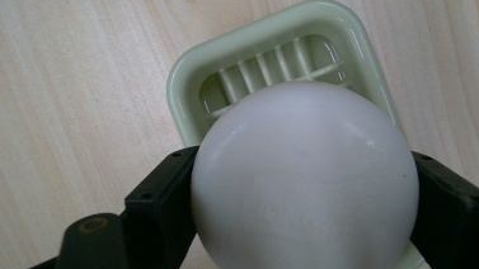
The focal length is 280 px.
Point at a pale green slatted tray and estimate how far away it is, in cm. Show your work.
Pixel: (192, 86)
Endpoints: (168, 80), (376, 62)
Apparent size = √((376 − 168)² + (80 − 62)²) = 209 px
Actual size ≈ 8.1 cm
Distance from the camera = focal length × actual size ÷ apparent size = 280 × 8.1 ÷ 209 = 10.9 cm
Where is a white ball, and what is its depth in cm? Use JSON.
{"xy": [303, 189], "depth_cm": 6.8}
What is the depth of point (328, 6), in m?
0.105
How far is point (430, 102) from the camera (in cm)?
14.0
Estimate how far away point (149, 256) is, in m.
0.067
